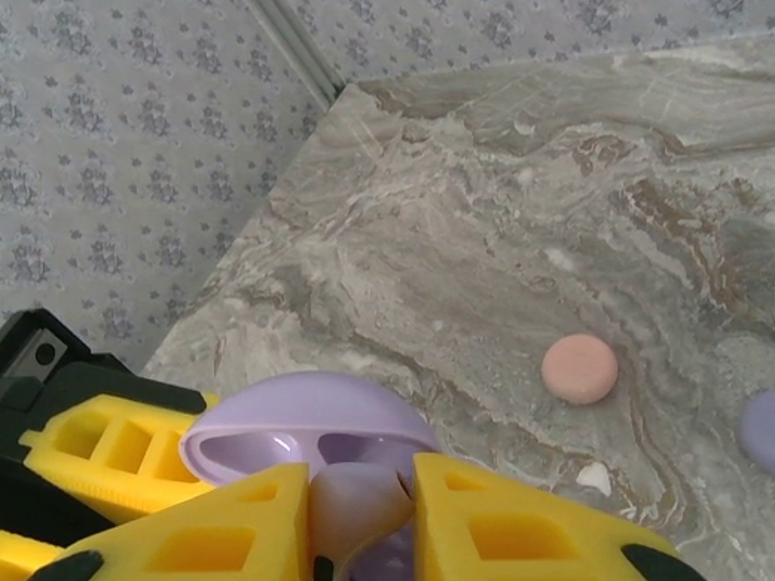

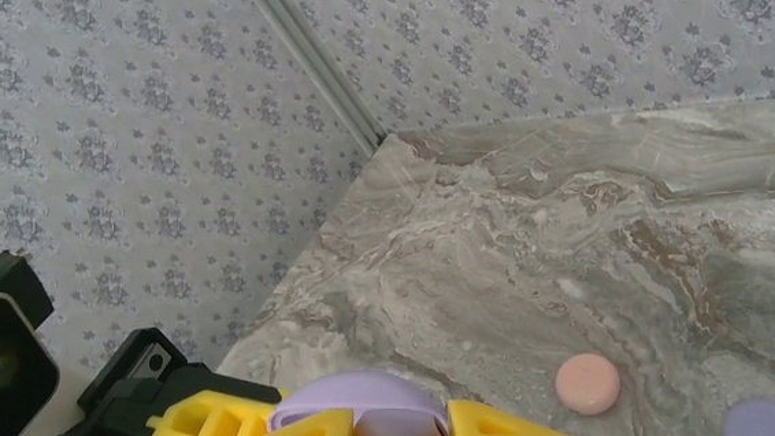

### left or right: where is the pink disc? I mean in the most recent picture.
right

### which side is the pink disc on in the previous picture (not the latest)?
right

